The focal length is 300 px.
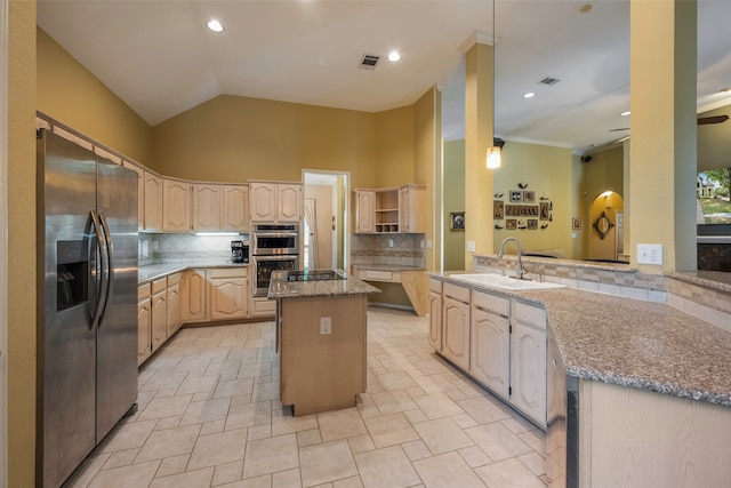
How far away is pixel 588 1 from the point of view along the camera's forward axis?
288cm

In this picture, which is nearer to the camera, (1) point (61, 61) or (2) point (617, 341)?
(2) point (617, 341)

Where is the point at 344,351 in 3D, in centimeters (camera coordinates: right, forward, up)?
(-16, 230, -82)

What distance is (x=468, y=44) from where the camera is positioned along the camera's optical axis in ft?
11.6

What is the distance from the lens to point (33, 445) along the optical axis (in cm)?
132

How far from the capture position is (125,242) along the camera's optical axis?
207 cm

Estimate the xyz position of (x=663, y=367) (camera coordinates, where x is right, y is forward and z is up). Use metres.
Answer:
(0.84, 0.85, -0.35)

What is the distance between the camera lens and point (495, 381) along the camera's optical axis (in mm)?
2316

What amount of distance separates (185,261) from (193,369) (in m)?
2.20

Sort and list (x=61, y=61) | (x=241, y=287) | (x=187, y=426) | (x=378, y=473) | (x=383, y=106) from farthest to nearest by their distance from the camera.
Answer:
(x=383, y=106) > (x=241, y=287) > (x=61, y=61) > (x=187, y=426) > (x=378, y=473)

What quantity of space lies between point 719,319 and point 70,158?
308 cm

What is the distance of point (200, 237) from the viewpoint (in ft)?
15.5

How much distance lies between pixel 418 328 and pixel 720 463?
12.0ft

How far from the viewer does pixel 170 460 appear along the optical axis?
175 cm

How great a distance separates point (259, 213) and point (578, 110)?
5.72 meters

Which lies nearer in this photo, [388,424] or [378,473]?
[378,473]

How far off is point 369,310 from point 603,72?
16.1 ft

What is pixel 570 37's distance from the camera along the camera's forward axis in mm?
3412

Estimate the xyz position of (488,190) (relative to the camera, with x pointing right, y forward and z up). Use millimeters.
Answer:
(1412, 3469, 617)

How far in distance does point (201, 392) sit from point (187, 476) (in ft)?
3.24

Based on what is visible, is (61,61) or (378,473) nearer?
(378,473)

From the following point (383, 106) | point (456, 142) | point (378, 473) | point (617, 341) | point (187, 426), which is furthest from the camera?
point (456, 142)

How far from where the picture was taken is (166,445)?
1878 millimetres
